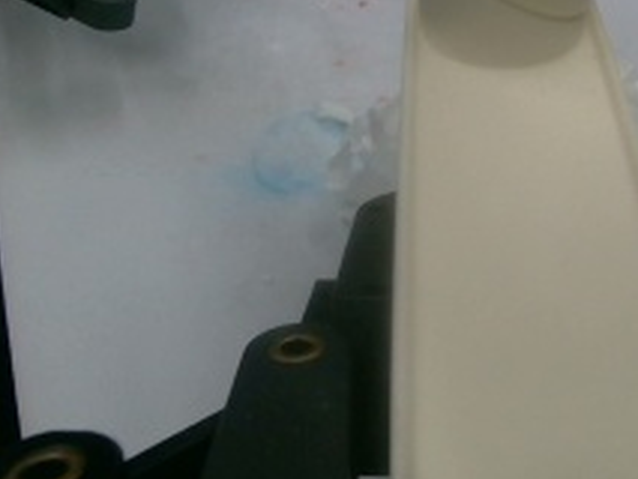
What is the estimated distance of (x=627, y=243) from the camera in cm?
7.7

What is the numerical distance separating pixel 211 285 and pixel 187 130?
7.3cm

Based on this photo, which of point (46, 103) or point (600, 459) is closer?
point (600, 459)

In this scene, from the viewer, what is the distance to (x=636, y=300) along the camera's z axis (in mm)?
72

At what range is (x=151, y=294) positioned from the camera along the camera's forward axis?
0.671 feet

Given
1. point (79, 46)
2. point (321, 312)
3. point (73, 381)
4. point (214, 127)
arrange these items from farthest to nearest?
point (79, 46) → point (214, 127) → point (73, 381) → point (321, 312)

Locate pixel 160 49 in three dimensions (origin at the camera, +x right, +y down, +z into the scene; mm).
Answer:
(-64, -79, 285)

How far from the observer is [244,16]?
29.4 centimetres

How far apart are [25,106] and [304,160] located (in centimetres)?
11.4

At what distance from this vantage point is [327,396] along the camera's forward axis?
0.226 ft

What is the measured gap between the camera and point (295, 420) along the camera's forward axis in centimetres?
6.6

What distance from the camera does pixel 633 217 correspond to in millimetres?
79

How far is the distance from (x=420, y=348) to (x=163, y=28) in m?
0.255

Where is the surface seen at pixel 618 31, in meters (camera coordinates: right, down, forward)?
(0.129, -0.090, 0.261)

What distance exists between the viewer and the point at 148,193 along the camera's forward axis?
0.231 metres

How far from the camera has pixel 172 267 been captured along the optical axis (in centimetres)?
21.0

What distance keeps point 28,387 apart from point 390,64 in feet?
0.555

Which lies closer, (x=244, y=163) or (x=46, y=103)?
(x=244, y=163)

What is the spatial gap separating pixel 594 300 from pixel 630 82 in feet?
0.652

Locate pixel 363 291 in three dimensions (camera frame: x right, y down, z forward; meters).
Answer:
(0.006, 0.007, 0.088)

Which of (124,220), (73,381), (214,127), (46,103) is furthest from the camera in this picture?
(46,103)

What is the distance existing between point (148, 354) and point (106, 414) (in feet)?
0.061

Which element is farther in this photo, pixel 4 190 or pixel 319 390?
pixel 4 190
